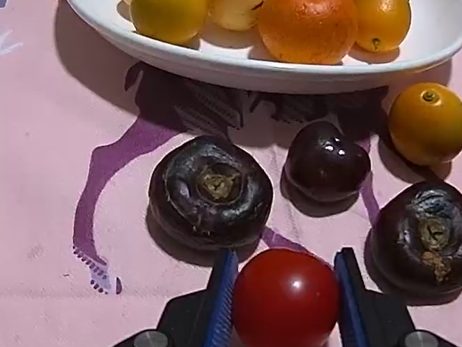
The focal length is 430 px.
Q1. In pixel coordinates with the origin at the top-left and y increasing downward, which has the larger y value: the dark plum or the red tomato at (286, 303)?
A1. The red tomato

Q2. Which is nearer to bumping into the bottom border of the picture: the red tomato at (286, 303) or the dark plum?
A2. The red tomato

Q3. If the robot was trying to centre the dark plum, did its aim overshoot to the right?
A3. No

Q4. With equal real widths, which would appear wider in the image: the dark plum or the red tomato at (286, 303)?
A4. The red tomato

